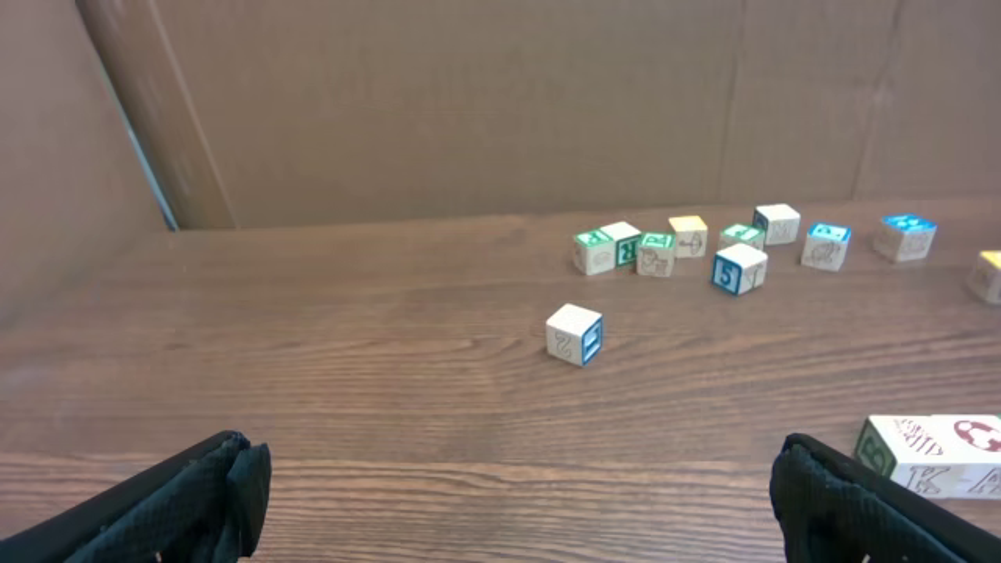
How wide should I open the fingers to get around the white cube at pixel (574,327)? ~4.3 centimetres.
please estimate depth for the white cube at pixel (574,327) ~35.8 centimetres.
